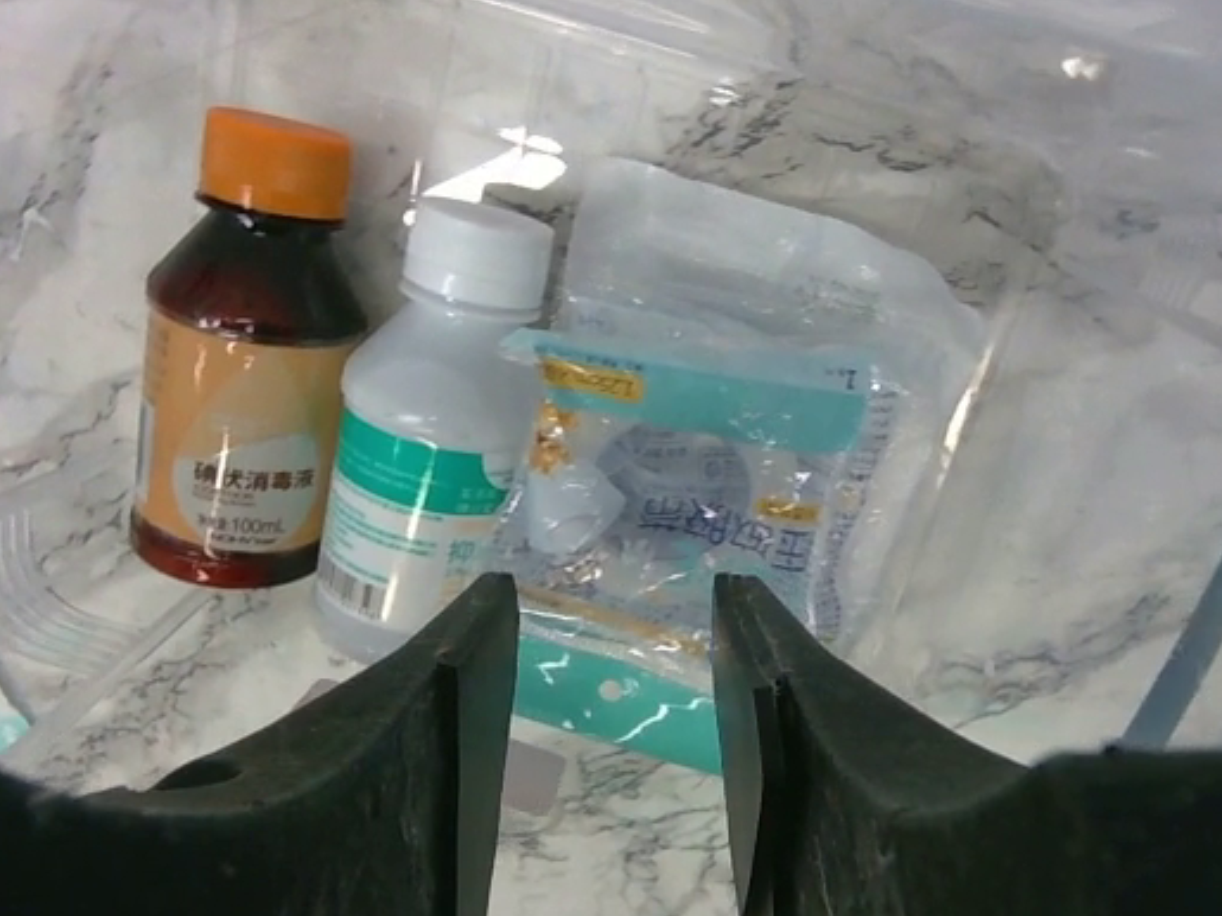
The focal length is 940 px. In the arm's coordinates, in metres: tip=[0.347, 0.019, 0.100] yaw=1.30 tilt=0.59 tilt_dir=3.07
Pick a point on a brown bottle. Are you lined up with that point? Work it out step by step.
Brown bottle: at (255, 328)
Spot straight below the gripper: (625, 557)
Error right in the picture: about -0.079 m
Error up in the picture: about 0.034 m
Picture right, in the arm's axes = (cos(yaw), sin(yaw)) = (cos(1.30), sin(1.30)) = (0.267, 0.964)
Picture up, in the arm's axes = (-sin(yaw), cos(yaw)) = (-0.964, 0.267)
Move = error right * picture right + error up * picture up = -0.079 * (0.267, 0.964) + 0.034 * (-0.964, 0.267) = (-0.054, -0.067) m
Target = tip + move = (0.347, 0.019) + (-0.054, -0.067) = (0.293, -0.048) m
Distance to move = sqrt((-0.054)^2 + (-0.067)^2) = 0.086 m
Lined up (within 0.02 m)? 0.086 >= 0.02, so no
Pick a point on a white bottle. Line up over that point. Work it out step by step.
White bottle: at (440, 411)
Spot straight below the gripper: (625, 557)
Error right in the picture: about -0.041 m
Error up in the picture: about 0.018 m
Picture right, in the arm's axes = (cos(yaw), sin(yaw)) = (cos(1.30), sin(1.30)) = (0.267, 0.964)
Picture up, in the arm's axes = (-sin(yaw), cos(yaw)) = (-0.964, 0.267)
Move = error right * picture right + error up * picture up = -0.041 * (0.267, 0.964) + 0.018 * (-0.964, 0.267) = (-0.028, -0.035) m
Target = tip + move = (0.347, 0.019) + (-0.028, -0.035) = (0.319, -0.016) m
Distance to move = sqrt((-0.028)^2 + (-0.035)^2) = 0.045 m
Lined up before the move (within 0.02 m)? 0.045 >= 0.02, so no
